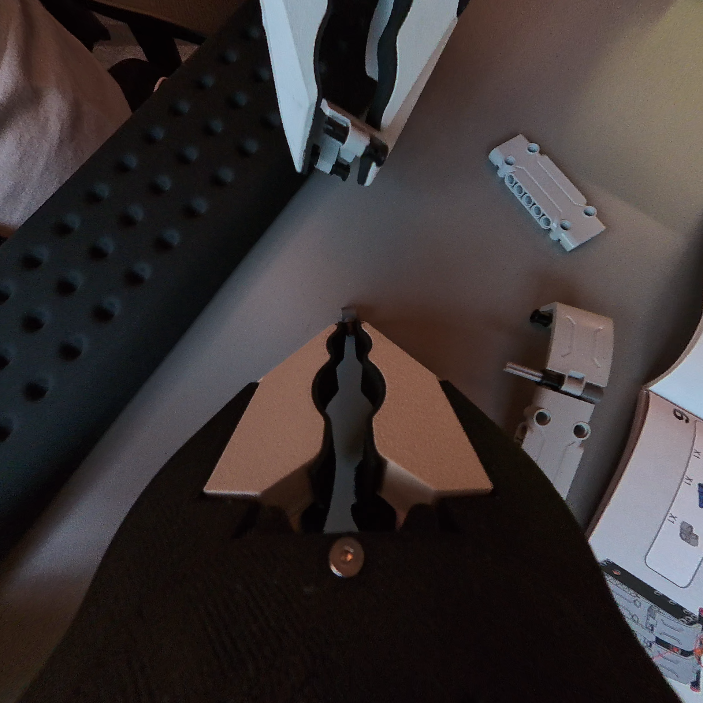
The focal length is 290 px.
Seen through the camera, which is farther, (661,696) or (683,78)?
(683,78)

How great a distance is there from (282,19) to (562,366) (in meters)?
0.163

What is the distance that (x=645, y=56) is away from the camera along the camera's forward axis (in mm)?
189

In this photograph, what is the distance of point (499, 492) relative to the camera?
0.064m

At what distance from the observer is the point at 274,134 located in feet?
0.520

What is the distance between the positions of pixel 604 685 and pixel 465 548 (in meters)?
0.020

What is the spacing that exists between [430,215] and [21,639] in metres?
0.279

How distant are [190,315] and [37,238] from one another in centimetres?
8.1

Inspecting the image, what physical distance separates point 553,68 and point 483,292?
163 mm

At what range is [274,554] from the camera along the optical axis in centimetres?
5.1

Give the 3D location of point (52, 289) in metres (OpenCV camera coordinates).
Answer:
(-0.142, -0.030, 0.140)

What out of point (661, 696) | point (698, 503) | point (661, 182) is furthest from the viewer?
point (661, 182)

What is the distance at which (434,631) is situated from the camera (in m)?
0.042

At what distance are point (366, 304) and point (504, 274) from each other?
0.251 feet

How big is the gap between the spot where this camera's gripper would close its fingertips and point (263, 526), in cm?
10.8

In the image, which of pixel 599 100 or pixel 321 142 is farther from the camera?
pixel 599 100

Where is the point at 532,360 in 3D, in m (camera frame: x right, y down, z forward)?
(0.092, 0.005, 0.150)

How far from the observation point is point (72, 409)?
131mm

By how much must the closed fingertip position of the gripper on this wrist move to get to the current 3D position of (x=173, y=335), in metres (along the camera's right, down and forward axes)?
(-0.089, 0.005, -0.003)

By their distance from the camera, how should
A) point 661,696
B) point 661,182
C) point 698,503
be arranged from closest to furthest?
point 661,696 → point 698,503 → point 661,182

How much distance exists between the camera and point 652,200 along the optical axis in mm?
167

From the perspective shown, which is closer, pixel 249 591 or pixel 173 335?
pixel 249 591

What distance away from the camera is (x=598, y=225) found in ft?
0.515

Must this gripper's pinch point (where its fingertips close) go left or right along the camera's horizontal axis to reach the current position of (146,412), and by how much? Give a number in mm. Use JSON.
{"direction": "left", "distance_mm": 101}

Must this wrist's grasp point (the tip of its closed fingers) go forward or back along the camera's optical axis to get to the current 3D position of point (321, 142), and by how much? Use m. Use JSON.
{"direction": "back", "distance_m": 0.020}

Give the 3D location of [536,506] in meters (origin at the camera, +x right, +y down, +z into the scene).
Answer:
(0.038, 0.032, 0.061)

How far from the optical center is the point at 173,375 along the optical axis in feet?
0.496
